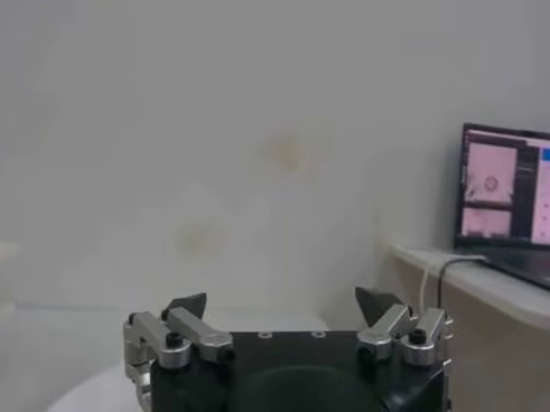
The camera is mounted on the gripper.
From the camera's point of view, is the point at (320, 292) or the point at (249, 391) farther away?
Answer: the point at (320, 292)
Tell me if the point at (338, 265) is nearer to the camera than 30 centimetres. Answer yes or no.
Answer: no
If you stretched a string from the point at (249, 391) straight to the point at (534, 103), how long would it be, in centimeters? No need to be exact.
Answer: roughly 93 centimetres
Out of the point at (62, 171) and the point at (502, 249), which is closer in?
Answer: the point at (62, 171)
